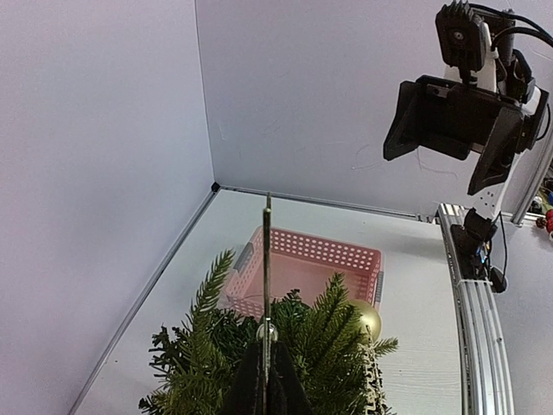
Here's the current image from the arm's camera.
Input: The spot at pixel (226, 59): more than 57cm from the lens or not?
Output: Yes.
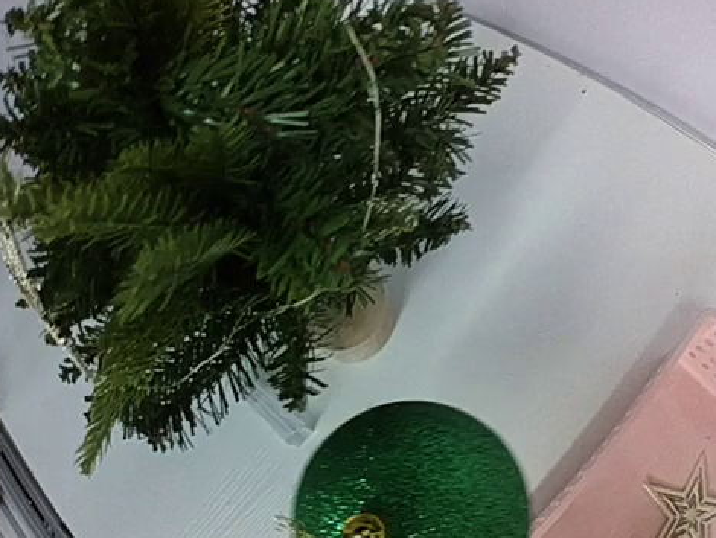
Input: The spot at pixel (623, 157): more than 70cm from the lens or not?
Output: No.
